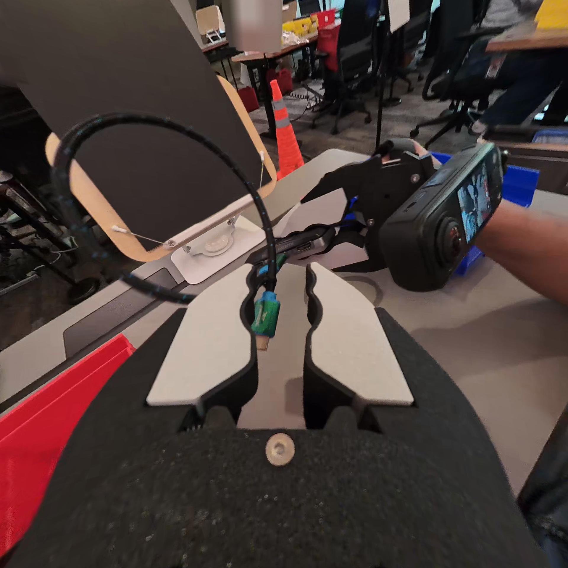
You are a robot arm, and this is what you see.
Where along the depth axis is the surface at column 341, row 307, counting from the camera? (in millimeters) 93mm
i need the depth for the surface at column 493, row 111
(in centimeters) 152.8cm
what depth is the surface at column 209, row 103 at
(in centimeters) 44.3cm
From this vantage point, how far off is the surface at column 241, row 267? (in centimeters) 11.8cm
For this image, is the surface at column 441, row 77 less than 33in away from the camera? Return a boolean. False
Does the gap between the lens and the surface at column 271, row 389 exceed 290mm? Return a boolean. True
